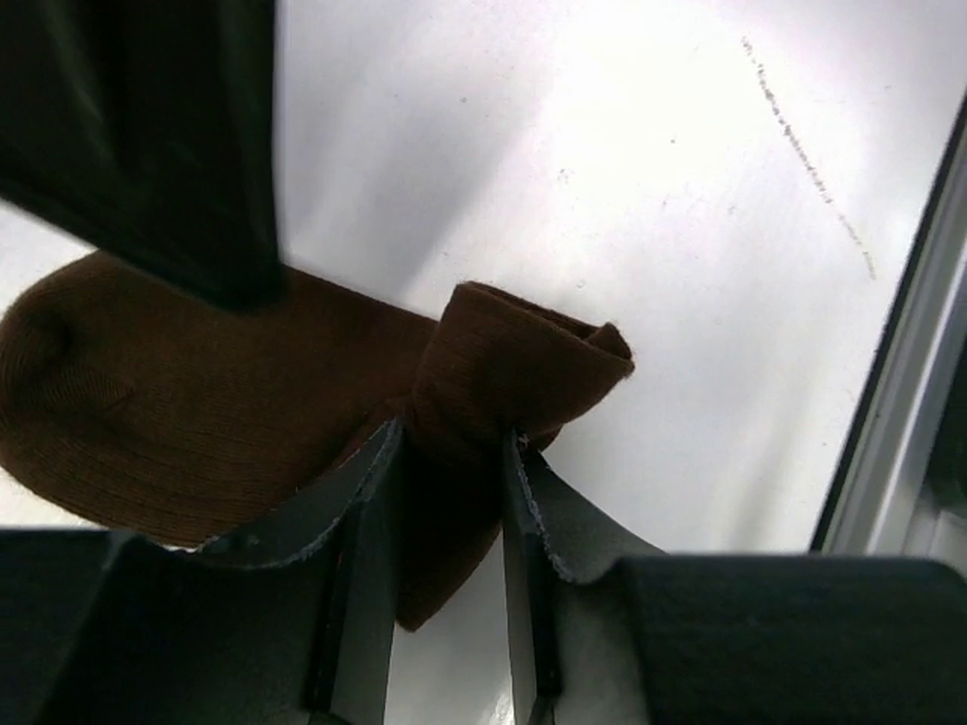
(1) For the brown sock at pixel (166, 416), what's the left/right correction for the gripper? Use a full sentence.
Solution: The off-center distance of the brown sock at pixel (166, 416) from the gripper centerline is 3.1 inches to the left.
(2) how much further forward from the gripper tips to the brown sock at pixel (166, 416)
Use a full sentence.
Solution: Projected onto the approach axis, the distance from the fingertips to the brown sock at pixel (166, 416) comes to 0.3 inches.
